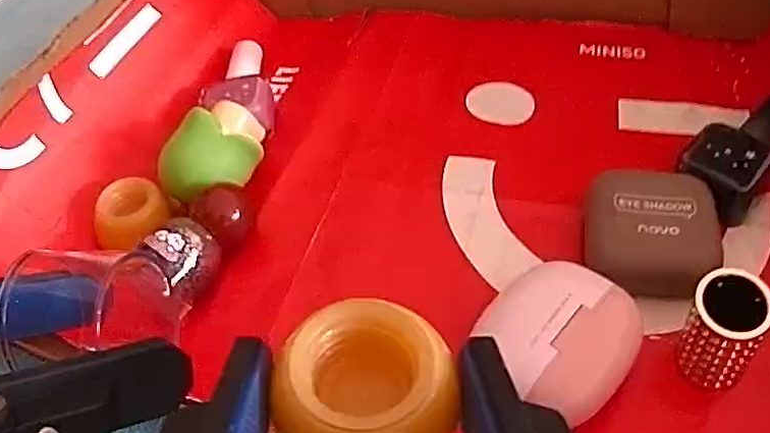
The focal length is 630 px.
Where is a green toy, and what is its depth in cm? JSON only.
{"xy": [199, 158], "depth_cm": 23.7}
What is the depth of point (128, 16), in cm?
30.7
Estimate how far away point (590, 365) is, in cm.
15.7
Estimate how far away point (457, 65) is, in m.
0.303
